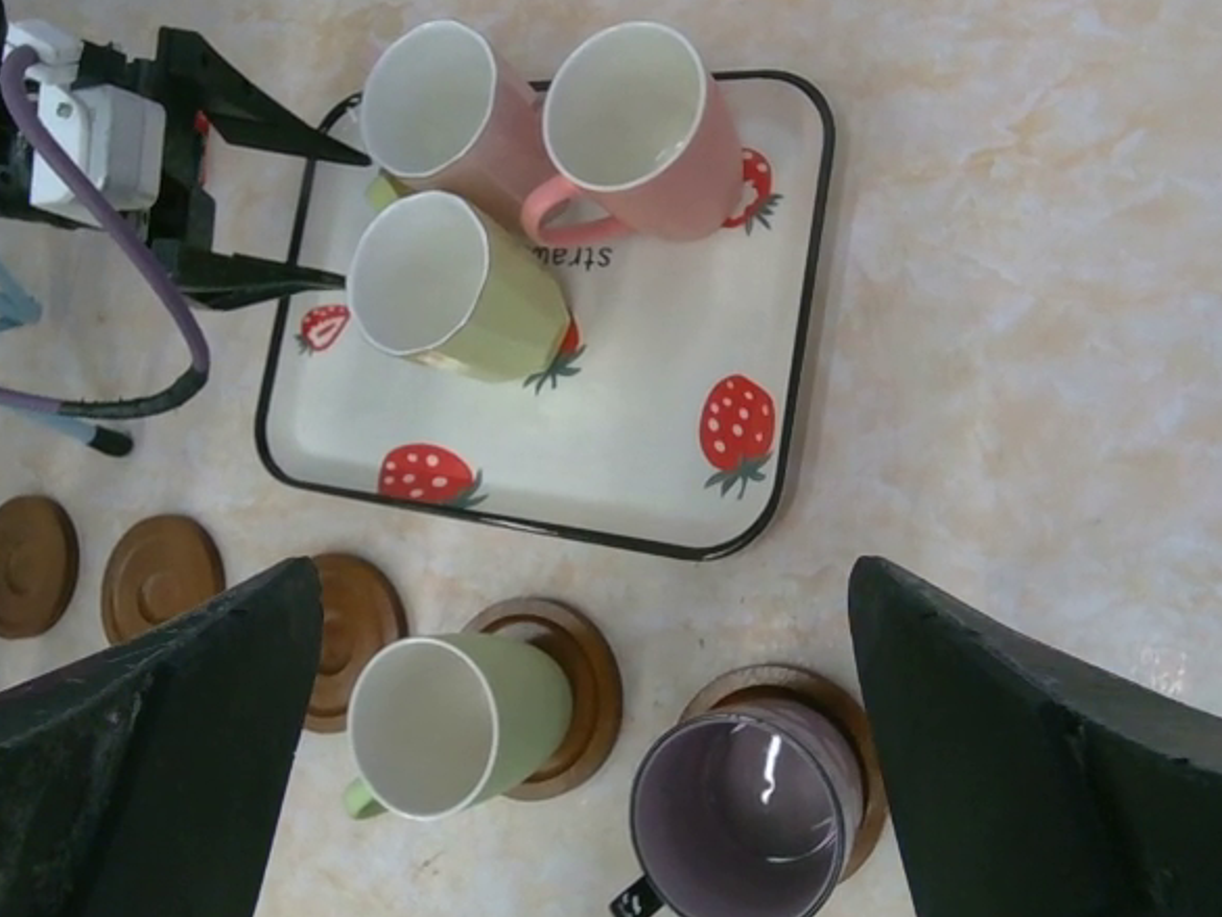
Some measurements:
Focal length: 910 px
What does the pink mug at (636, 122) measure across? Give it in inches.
3.6 inches

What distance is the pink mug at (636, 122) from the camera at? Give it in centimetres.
44.7 centimetres

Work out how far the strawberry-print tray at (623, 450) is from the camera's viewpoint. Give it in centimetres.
50.6 centimetres

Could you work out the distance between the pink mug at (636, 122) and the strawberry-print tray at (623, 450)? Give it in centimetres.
17.3 centimetres

